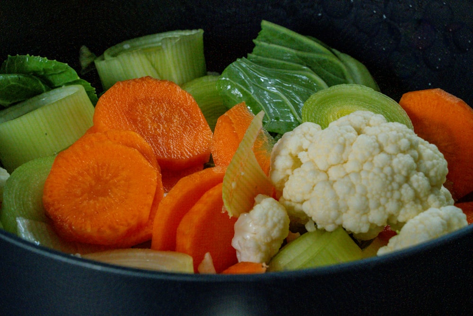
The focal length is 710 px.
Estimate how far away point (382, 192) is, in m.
0.210
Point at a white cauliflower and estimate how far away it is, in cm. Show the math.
Position in the image: (358, 175)
Edges: (271, 170), (444, 177)
Size in pixels = sqrt((444 - 271)**2 + (177 - 170)**2) = 173 px
Actual size ~ 5.3 cm
Distance = focal length * actual size / size in pixels = 710 * 5.3 / 173 = 21.8 cm
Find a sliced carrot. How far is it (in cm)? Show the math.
Position in the image: (157, 120)
Edges: (106, 91), (209, 148)
Size in pixels = sqrt((209 - 106)**2 + (148 - 91)**2) = 118 px
Actual size ~ 4.5 cm
Distance = focal length * actual size / size in pixels = 710 * 4.5 / 118 = 27.1 cm
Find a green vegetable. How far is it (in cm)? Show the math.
Position in the image: (286, 76)
Edges: (218, 88), (359, 61)
Size in pixels = sqrt((359 - 218)**2 + (88 - 61)**2) = 144 px
Actual size ~ 6.1 cm
Distance = focal length * actual size / size in pixels = 710 * 6.1 / 144 = 30.1 cm
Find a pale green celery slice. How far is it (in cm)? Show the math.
Position in the image: (146, 259)
Edges: (81, 256), (192, 263)
Size in pixels = sqrt((192 - 81)**2 + (263 - 256)**2) = 111 px
Actual size ~ 3.3 cm
Distance = focal length * actual size / size in pixels = 710 * 3.3 / 111 = 21.1 cm
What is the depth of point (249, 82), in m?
0.301
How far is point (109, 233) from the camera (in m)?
0.229
